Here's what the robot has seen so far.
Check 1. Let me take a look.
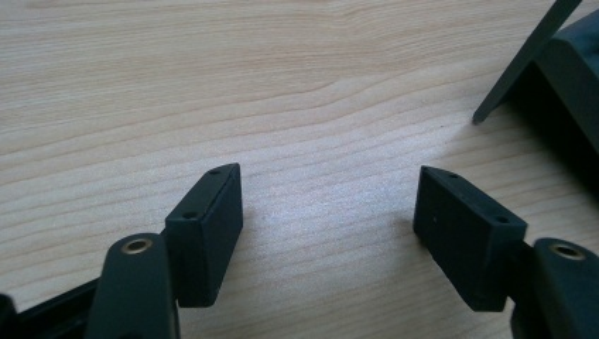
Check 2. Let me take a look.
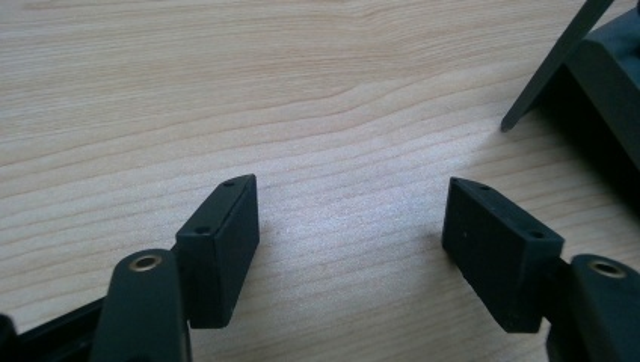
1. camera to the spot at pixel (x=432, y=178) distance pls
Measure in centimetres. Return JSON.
{"estimate_cm": 11.9}
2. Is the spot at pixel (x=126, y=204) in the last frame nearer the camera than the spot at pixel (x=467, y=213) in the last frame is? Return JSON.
{"estimate": false}
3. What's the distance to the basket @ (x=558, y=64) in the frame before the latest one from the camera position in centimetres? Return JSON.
{"estimate_cm": 9.7}
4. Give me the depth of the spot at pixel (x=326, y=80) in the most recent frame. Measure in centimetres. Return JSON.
{"estimate_cm": 14.3}
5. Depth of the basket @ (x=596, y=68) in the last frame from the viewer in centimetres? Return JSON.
{"estimate_cm": 9.6}
